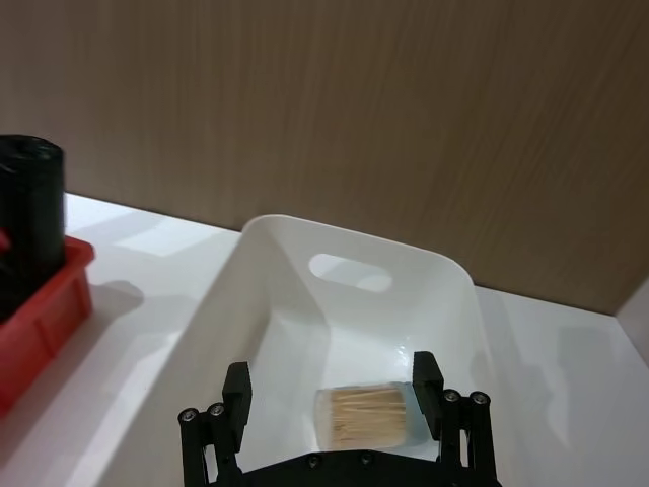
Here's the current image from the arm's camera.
the spot at pixel column 381, row 261 depth (from camera) - 35.8 centimetres.
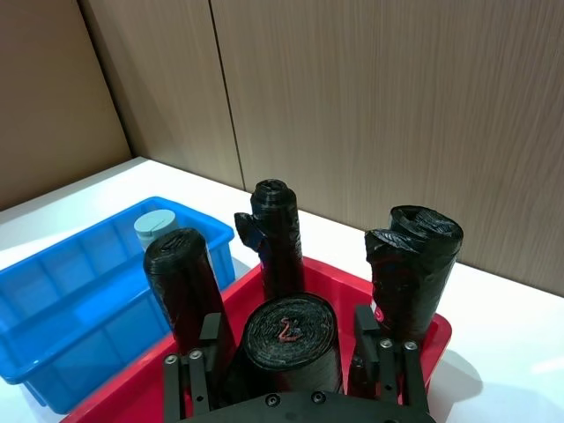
the spot at pixel column 377, row 167 depth (from camera) - 43.4 centimetres.
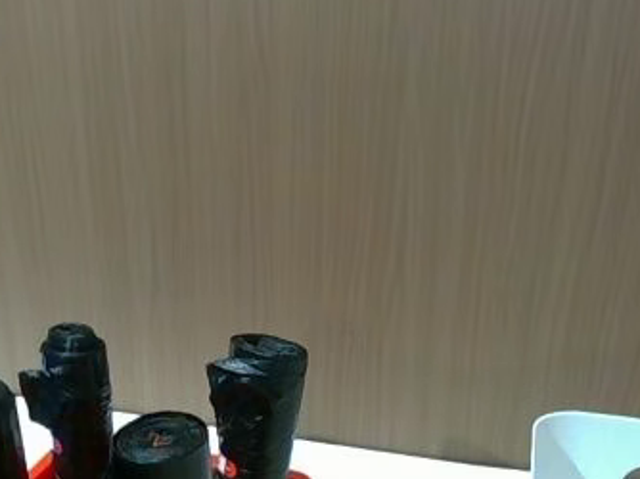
the spot at pixel column 393, row 75 depth (from camera) - 55.6 centimetres.
